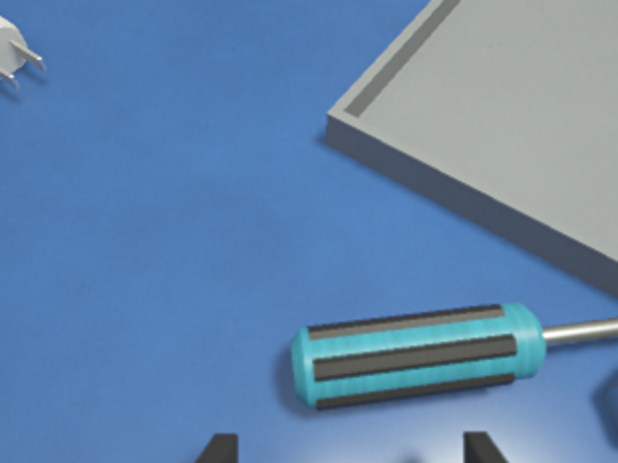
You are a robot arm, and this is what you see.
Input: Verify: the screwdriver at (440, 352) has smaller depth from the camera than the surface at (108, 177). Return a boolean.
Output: true
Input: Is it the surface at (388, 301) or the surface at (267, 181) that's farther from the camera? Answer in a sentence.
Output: The surface at (267, 181), it's more distant.
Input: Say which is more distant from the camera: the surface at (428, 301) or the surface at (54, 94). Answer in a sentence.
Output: I think the surface at (54, 94).
